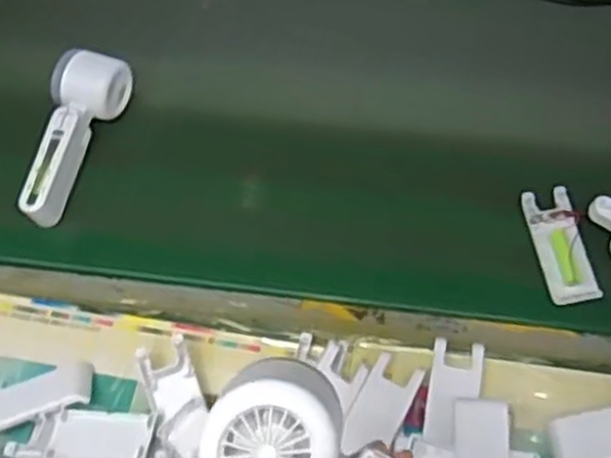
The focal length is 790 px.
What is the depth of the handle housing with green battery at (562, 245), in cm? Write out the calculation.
Opposite edges: (533, 193), (571, 305)
Physical size ≈ 10.2 cm
Apparent size = sqrt((571 - 533)^2 + (305 - 193)^2) = 118 px
Depth = focal length * physical size / apparent size = 790 * 10.2 / 118 = 68.3 cm
